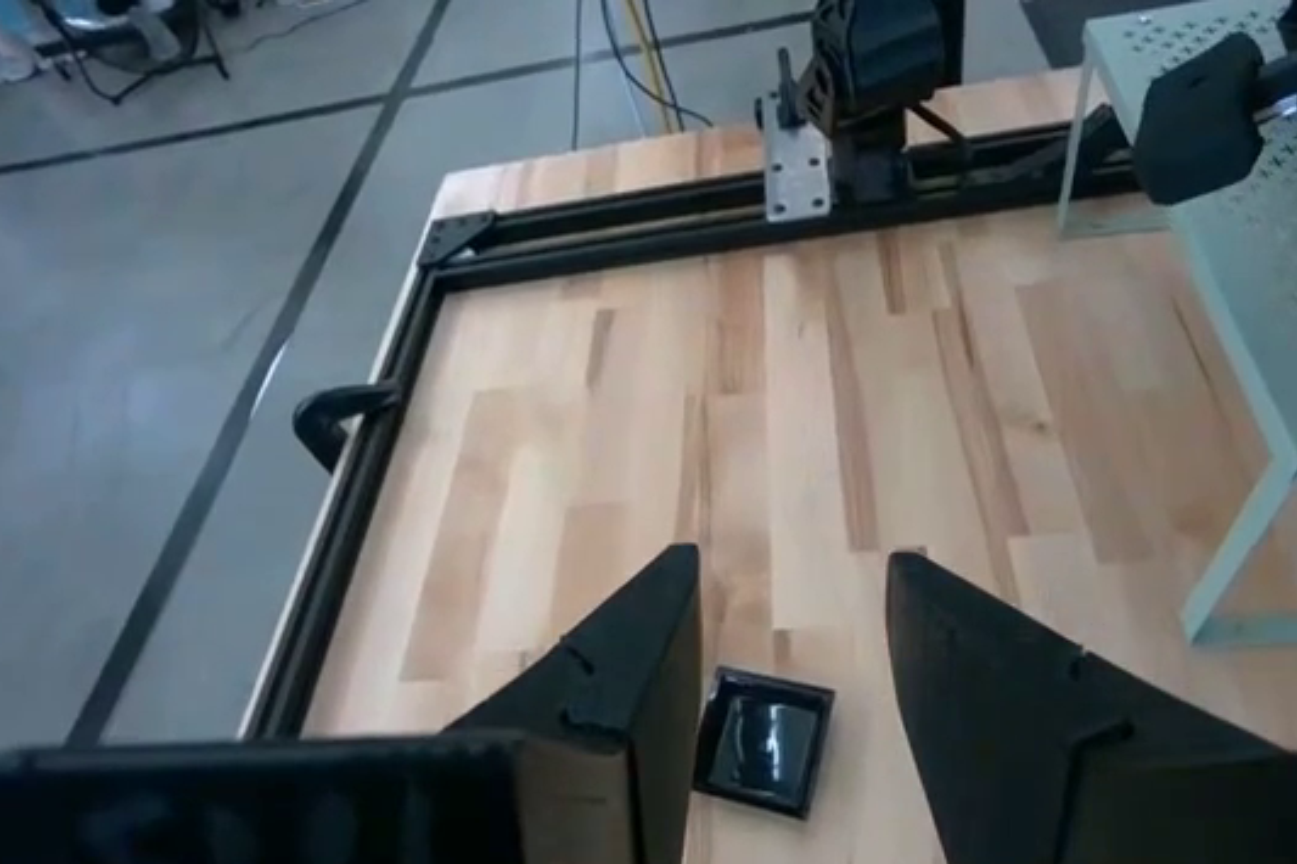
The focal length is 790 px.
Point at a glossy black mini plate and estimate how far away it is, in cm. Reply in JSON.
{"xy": [767, 714], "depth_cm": 39.3}
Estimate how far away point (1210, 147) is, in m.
0.268
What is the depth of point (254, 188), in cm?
268.6
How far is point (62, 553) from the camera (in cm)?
180.5
